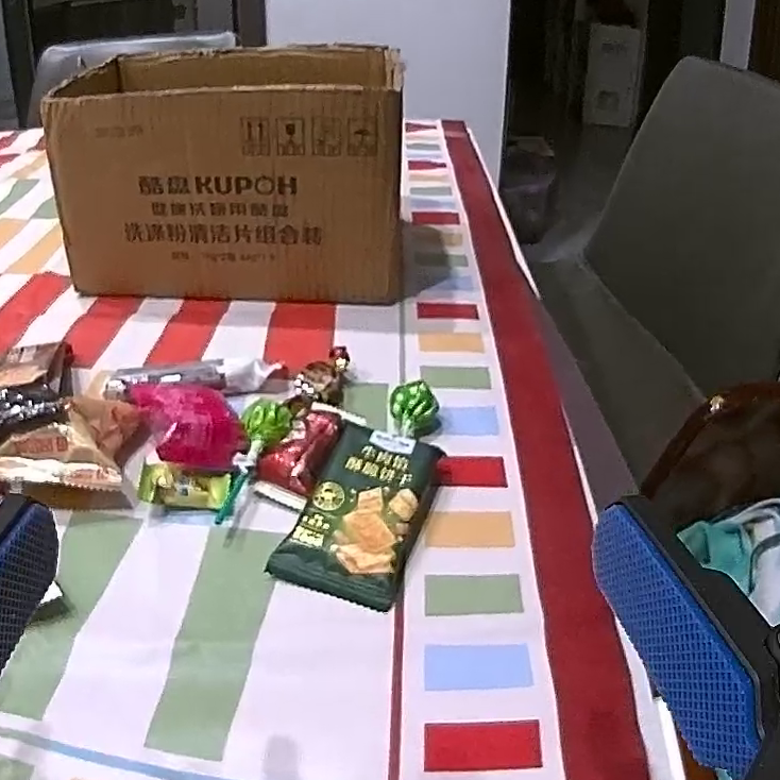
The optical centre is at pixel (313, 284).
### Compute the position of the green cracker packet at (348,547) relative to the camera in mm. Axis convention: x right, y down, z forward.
(9, 100, 257)

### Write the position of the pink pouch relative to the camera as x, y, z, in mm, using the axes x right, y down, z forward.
(-60, 57, 295)

